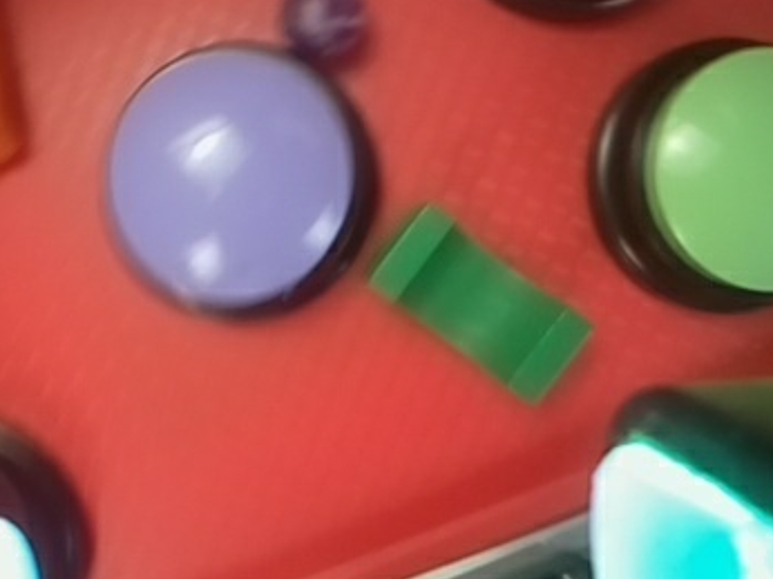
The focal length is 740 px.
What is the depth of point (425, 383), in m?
0.241
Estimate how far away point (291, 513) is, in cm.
24.2
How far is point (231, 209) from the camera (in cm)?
21.1
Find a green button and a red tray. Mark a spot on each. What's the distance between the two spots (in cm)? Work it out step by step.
Green button: pixel (765, 177), depth ≈ 20.3 cm
Red tray: pixel (273, 468), depth ≈ 24.2 cm
Gap across the image ≈ 16.9 cm
Depth gap = 24.2 - 20.3 = 3.9 cm
Distance = √(gap across the image² + depth gap²) = √(16.9² + 3.9²) = 17.3 cm
